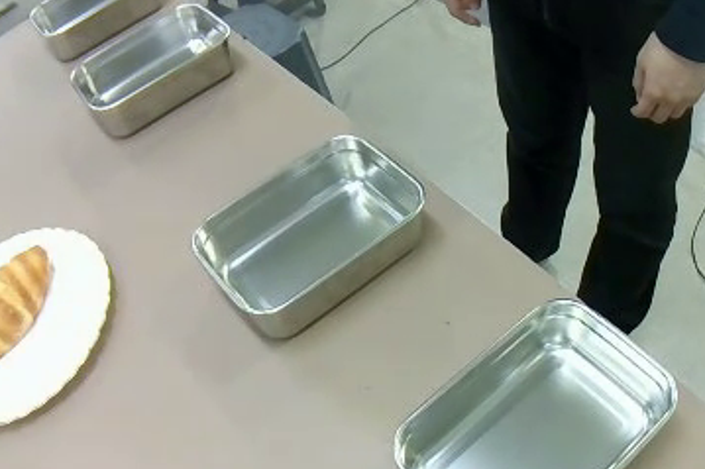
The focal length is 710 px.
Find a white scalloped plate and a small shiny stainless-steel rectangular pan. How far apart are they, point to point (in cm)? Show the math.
White scalloped plate: pixel (10, 389), depth ~ 55.9 cm
Small shiny stainless-steel rectangular pan: pixel (307, 238), depth ~ 64.1 cm
Gap in the image plane ~ 30.2 cm
Depth gap = 64.1 - 55.9 = 8.2 cm
Straight-line distance = sqrt(gap in the image plane**2 + depth gap**2) = sqrt(30.2**2 + 8.2**2) = 31.3 cm
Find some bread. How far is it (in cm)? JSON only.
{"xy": [6, 305], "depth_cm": 57.8}
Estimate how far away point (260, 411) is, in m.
0.551
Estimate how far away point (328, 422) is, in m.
0.544
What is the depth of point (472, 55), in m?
2.202
